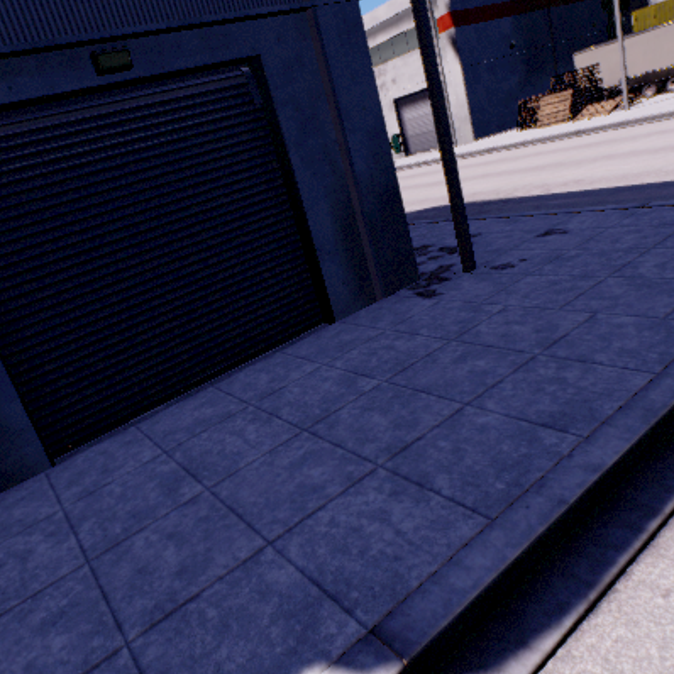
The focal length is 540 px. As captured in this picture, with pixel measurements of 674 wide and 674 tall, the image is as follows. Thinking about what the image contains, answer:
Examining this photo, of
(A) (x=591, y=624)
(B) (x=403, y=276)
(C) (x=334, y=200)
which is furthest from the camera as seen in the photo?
(B) (x=403, y=276)

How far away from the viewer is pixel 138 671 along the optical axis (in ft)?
11.7

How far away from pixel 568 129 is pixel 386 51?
62.2 feet

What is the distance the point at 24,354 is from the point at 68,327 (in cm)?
66

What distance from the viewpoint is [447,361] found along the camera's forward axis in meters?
6.84

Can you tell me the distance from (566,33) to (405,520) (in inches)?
1986

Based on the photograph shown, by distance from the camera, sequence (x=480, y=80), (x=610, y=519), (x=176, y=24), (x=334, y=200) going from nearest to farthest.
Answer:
1. (x=610, y=519)
2. (x=176, y=24)
3. (x=334, y=200)
4. (x=480, y=80)

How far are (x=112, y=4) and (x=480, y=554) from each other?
7.55 m

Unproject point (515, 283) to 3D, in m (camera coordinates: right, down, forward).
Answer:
(2.78, -0.86, 8.87)

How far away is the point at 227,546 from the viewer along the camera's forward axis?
4.55 meters

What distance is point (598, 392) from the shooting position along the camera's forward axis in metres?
5.41

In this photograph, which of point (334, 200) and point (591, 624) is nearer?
point (591, 624)

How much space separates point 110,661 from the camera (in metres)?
3.70

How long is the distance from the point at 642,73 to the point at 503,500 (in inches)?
1448

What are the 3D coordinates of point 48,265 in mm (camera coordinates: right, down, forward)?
(-3888, -973, 6911)

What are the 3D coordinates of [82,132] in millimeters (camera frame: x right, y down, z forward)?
(-3460, -2766, 6965)

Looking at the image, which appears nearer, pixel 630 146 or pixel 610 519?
pixel 610 519

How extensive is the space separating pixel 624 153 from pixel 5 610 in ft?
69.1

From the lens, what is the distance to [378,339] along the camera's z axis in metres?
8.11

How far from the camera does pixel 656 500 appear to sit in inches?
167

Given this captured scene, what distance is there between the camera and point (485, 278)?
9506 mm

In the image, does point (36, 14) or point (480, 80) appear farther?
point (480, 80)

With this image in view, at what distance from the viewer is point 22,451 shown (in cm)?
671
